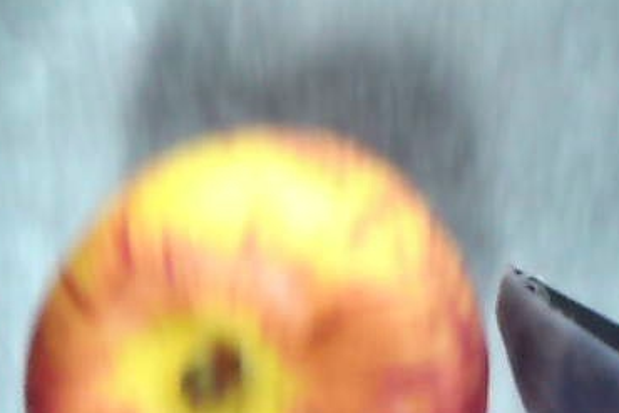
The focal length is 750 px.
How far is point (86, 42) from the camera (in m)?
0.177
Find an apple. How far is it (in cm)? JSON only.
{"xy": [263, 311], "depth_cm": 10.2}
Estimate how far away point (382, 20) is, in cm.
16.5
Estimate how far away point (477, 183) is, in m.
0.160
